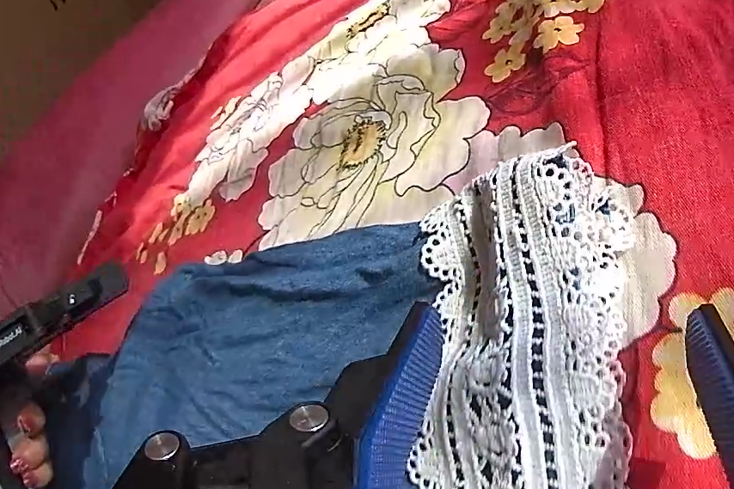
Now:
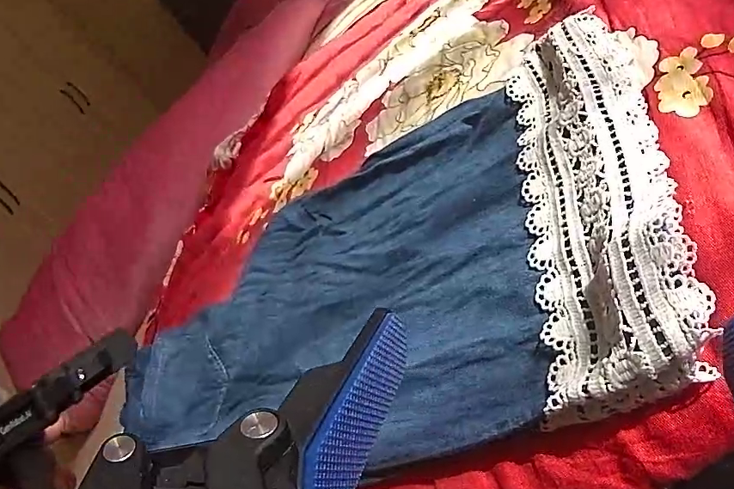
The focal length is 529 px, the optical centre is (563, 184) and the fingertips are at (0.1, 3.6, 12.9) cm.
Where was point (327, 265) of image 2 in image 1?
[191, 398]
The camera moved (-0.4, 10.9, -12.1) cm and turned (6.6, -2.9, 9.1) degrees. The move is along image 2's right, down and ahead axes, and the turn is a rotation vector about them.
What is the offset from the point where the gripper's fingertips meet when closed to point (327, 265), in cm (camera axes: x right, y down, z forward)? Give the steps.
Same point in image 1: (191, 398)
Lens distortion: too large to triangulate
Estimated depth ≈ 31.7 cm
Right of the camera ≈ -15.3 cm
Down from the camera ≈ 5.2 cm
From the fingertips = (right, down, depth) - fingertips = (-15.3, 5.2, 31.7) - (0.1, 3.6, 12.9) = (-15.4, 1.6, 18.8) cm
Would the fingertips close on that exact spot? no
